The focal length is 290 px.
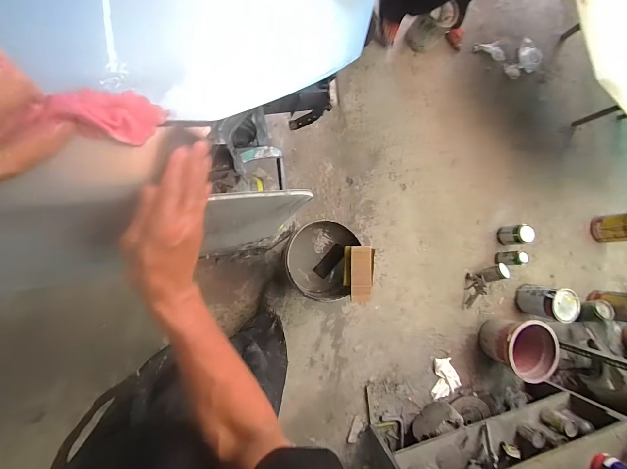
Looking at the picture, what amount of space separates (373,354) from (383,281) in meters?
0.37

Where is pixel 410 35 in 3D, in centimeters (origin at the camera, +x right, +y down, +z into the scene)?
(52.5, -107.8, 155.7)

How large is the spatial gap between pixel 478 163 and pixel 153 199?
1.81 m

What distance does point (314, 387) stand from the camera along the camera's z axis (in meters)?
1.38

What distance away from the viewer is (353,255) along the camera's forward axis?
112.8 cm

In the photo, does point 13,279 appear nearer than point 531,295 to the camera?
Yes

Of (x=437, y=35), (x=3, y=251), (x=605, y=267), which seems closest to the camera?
(x=3, y=251)

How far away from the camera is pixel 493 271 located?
154.9 cm

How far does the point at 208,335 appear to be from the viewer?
1.127 feet

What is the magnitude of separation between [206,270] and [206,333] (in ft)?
3.33

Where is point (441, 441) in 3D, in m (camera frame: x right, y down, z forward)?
(0.545, 0.881, 1.224)

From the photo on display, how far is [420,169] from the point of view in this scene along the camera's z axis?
1.64 metres

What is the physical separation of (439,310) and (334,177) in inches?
36.46

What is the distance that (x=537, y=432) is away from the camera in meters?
1.18

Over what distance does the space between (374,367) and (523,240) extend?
102.6 centimetres

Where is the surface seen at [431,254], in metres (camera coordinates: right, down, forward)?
(0.654, 0.112, 1.602)

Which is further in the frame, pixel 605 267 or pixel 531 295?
pixel 605 267

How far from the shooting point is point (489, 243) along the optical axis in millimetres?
1688

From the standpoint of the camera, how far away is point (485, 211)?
1.73 metres

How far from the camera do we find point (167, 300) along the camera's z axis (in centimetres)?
31.4

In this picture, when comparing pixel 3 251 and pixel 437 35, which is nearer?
pixel 3 251

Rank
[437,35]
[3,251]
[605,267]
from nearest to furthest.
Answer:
[3,251]
[437,35]
[605,267]

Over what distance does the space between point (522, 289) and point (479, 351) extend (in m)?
0.45
